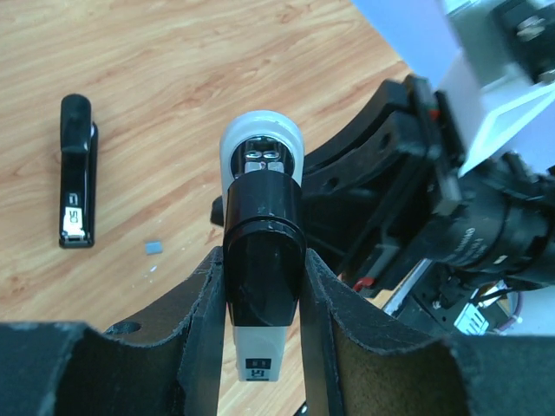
Tell me how much more distant the spot at pixel [408, 87] is than the spot at pixel [242, 319]. ~3.6 cm
